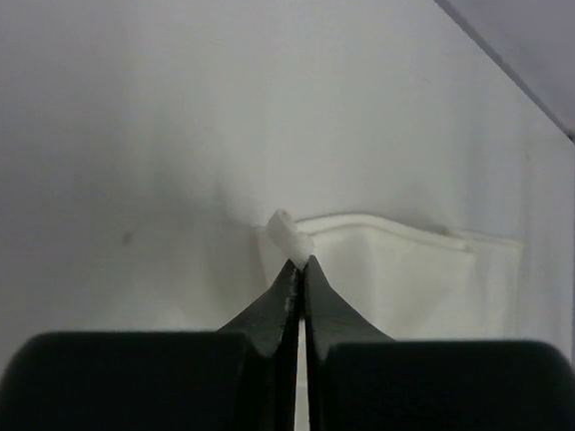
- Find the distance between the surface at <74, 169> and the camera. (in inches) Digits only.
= 5.3
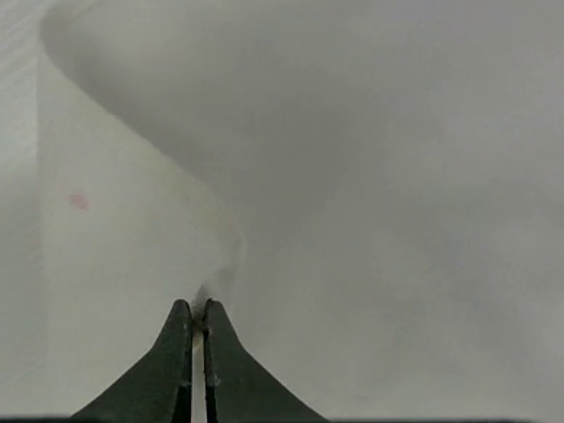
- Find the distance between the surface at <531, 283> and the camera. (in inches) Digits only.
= 9.2
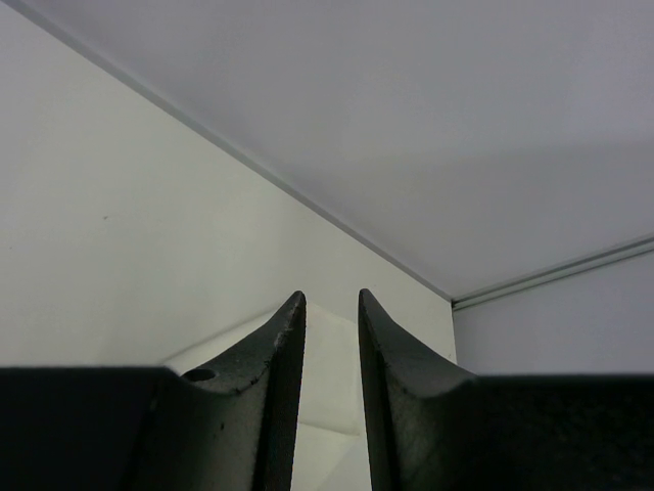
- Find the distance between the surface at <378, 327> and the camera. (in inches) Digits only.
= 4.2
